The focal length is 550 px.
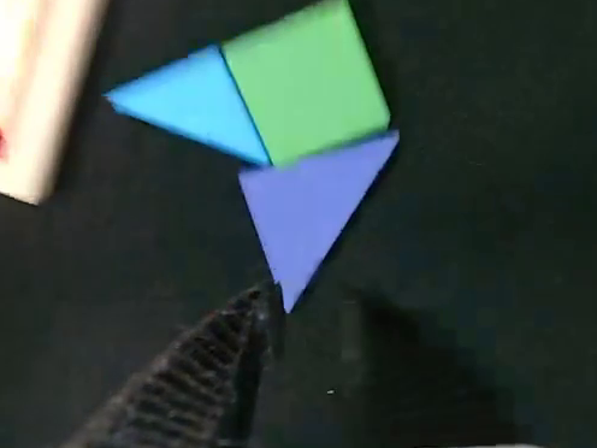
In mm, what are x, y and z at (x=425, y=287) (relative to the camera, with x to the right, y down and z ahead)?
(42, 21, 181)

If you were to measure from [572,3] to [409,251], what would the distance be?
0.084 metres

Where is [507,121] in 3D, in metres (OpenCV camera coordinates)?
(0.062, -0.030, 0.160)

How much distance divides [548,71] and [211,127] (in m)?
0.097

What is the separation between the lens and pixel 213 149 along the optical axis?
6.37 inches

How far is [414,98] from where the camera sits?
15.6 cm

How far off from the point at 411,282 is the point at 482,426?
97mm

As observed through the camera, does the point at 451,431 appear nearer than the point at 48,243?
Yes

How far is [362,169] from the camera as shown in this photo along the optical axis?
158 mm

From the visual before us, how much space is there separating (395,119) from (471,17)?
0.034 meters

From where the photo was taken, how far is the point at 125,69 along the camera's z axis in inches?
5.99

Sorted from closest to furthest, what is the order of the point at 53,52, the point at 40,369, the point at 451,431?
the point at 451,431, the point at 53,52, the point at 40,369

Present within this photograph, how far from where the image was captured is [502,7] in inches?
5.80

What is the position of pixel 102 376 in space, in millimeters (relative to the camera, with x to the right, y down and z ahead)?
(-68, 53, 194)

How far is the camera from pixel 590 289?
182mm

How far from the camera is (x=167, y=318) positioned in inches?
7.26

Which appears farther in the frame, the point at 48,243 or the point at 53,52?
the point at 48,243

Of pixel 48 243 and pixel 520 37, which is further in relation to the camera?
pixel 48 243

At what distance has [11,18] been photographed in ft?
0.463

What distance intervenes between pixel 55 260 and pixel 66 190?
0.96 inches

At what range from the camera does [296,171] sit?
157 mm

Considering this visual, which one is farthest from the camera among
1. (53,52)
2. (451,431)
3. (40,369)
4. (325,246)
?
(40,369)
